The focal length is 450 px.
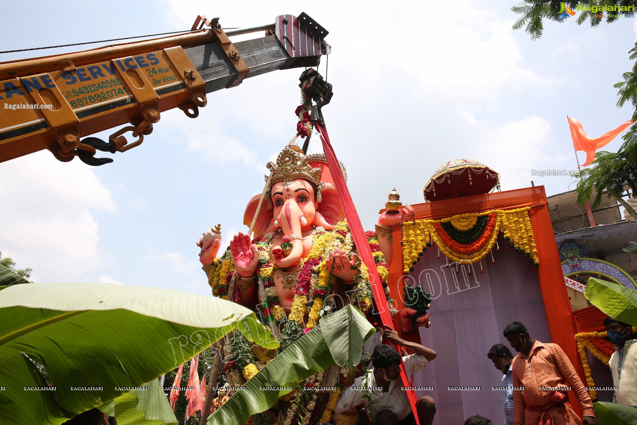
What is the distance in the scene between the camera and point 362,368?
16.0 feet

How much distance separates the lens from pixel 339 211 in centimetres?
692

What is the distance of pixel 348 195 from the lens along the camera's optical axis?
5.73 meters

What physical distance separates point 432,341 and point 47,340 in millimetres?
5899

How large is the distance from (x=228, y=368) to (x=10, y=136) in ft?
11.6

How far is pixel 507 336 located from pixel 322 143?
3.23 metres

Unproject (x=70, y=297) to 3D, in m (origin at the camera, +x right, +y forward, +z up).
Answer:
(-0.84, 1.54, -0.29)

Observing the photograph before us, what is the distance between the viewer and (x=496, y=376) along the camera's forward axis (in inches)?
255

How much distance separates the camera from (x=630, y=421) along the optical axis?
266 centimetres

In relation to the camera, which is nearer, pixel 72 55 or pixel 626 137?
pixel 72 55

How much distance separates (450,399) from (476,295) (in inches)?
62.0

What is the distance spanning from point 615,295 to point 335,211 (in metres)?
4.47

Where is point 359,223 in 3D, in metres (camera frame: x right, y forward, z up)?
(0.51, 5.57, -0.13)

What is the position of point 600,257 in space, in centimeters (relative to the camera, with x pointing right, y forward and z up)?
(938, 1507, -150)

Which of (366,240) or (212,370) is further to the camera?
(366,240)

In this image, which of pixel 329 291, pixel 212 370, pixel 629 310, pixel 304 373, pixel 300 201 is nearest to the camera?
pixel 629 310

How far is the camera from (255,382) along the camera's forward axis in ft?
11.1

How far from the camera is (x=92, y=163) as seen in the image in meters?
3.82

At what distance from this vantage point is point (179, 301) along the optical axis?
1.59 m

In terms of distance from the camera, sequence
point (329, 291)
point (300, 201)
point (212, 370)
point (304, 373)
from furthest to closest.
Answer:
1. point (300, 201)
2. point (329, 291)
3. point (212, 370)
4. point (304, 373)

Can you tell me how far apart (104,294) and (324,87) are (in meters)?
4.99

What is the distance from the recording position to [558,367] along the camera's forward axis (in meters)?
3.88
